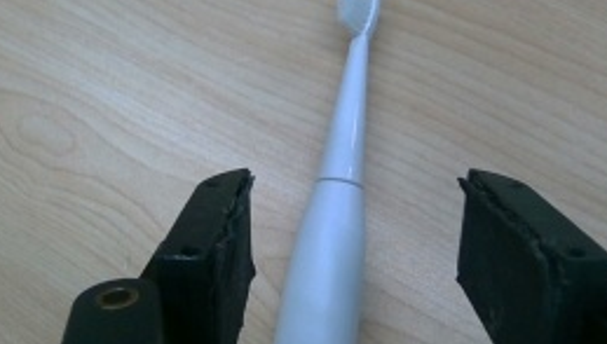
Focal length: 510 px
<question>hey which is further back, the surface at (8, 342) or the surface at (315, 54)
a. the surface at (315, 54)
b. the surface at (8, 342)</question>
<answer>a</answer>
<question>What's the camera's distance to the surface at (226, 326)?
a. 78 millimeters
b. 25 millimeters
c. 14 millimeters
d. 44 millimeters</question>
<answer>a</answer>
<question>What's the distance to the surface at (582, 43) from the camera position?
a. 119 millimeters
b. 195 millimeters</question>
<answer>b</answer>
